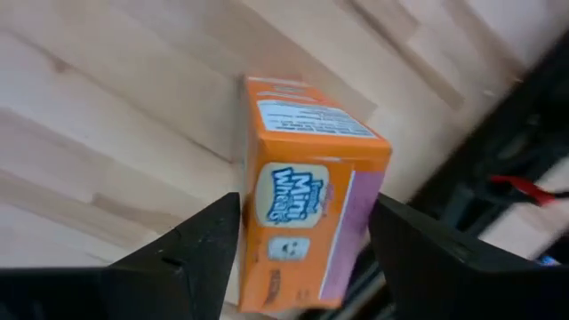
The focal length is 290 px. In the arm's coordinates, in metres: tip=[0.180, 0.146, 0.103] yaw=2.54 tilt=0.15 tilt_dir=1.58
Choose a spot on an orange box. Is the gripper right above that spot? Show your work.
Orange box: at (316, 156)
Where the gripper would land: (311, 207)
Error right in the image ≈ -0.001 m
Error up in the image ≈ 0.027 m
Image right, in the arm's axes = (cos(yaw), sin(yaw)) = (cos(2.54), sin(2.54)) = (-0.824, 0.566)
Image up, in the arm's axes = (-sin(yaw), cos(yaw)) = (-0.566, -0.824)
Move = error right * image right + error up * image up = -0.001 * (-0.824, 0.566) + 0.027 * (-0.566, -0.824) = (-0.014, -0.023) m
Target = tip + move = (0.180, 0.146) + (-0.014, -0.023) = (0.166, 0.123) m
Distance to move = sqrt((-0.014)^2 + (-0.023)^2) = 0.027 m
Lined up (within 0.02 m)? 0.027 >= 0.02, so no
